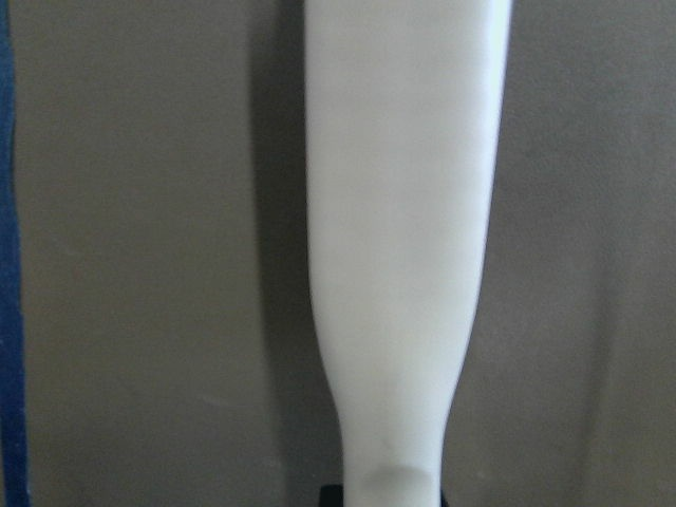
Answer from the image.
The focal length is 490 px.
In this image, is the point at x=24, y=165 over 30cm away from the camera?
no
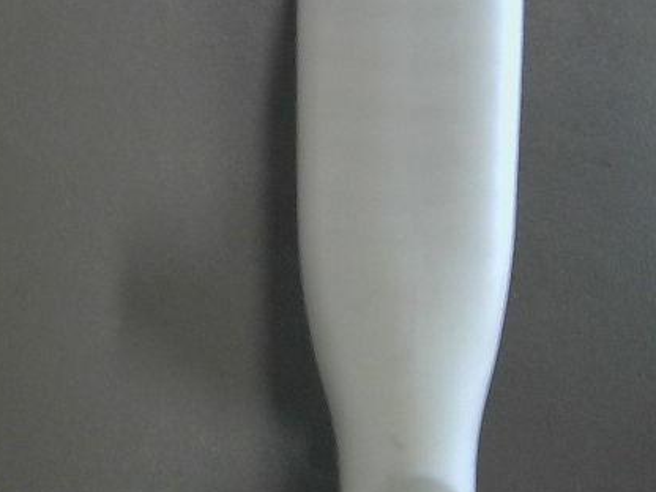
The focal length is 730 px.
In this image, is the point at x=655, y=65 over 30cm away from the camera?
no
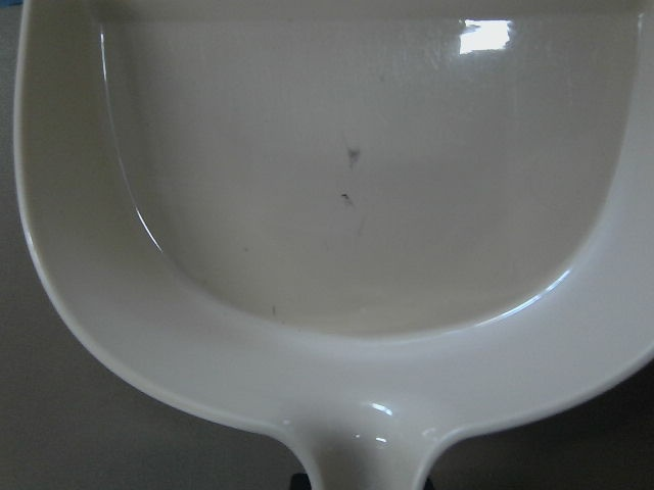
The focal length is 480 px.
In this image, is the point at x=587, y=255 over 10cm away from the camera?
yes
